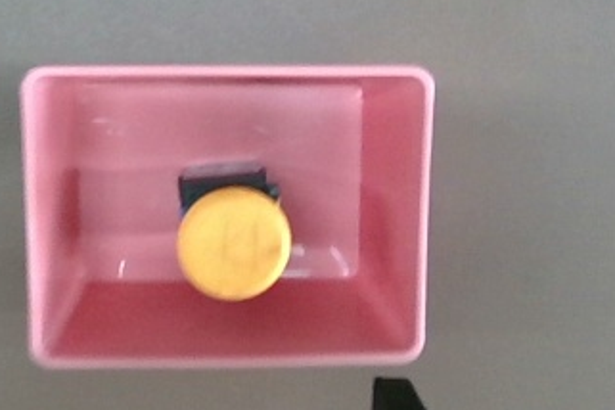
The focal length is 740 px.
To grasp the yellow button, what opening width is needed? About 3.9 cm, judging by the image.
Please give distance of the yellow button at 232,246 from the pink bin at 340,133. It's about 10.1 cm.
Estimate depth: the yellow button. Close to 25.7 cm.
